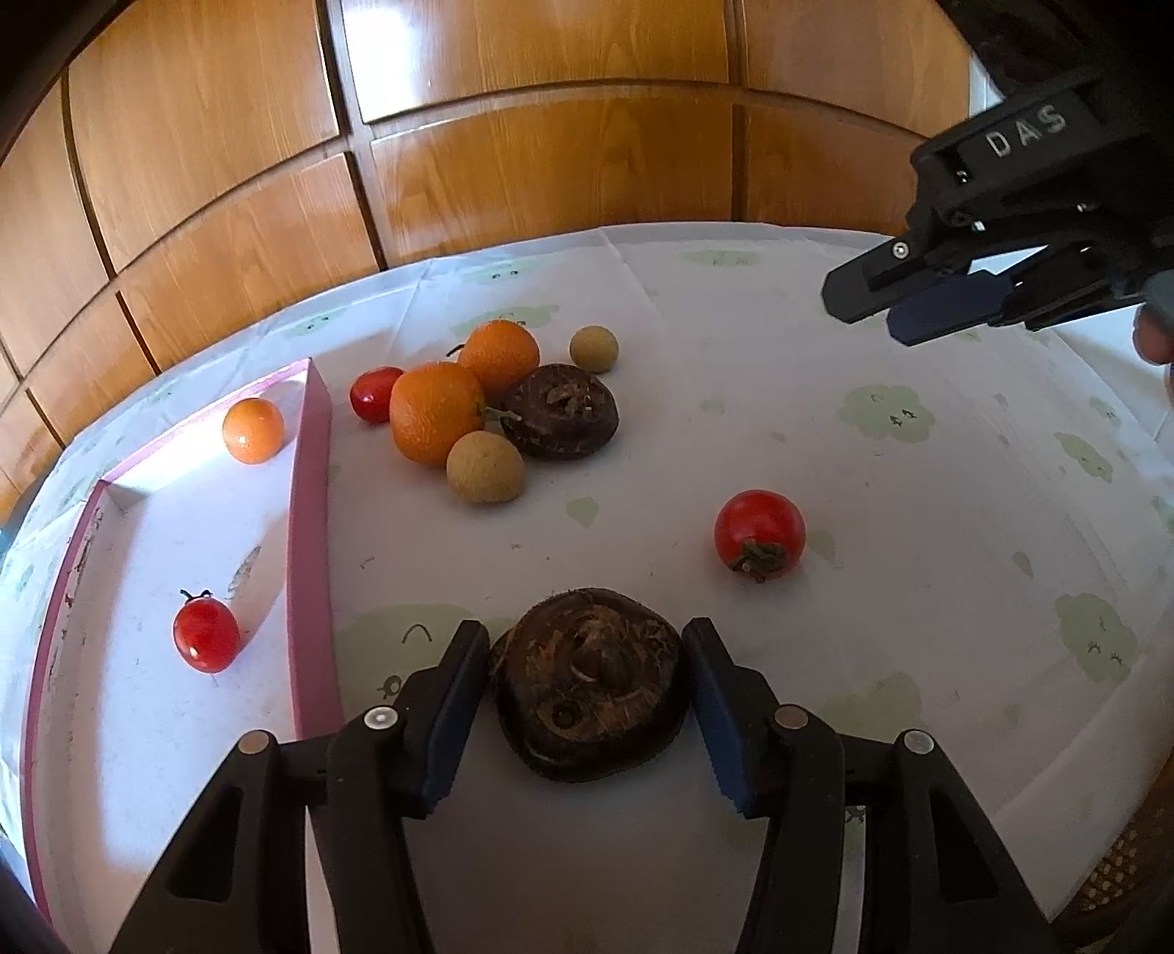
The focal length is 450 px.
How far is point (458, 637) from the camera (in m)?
0.10
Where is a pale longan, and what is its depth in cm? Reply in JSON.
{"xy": [484, 466], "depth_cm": 14.8}
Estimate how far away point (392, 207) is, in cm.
34.4
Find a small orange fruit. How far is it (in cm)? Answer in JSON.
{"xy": [253, 429], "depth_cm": 17.1}
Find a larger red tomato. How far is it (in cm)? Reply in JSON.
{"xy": [759, 535], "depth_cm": 11.7}
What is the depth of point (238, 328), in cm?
38.4
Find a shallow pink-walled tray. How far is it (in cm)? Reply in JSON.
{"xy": [312, 514], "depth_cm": 14.4}
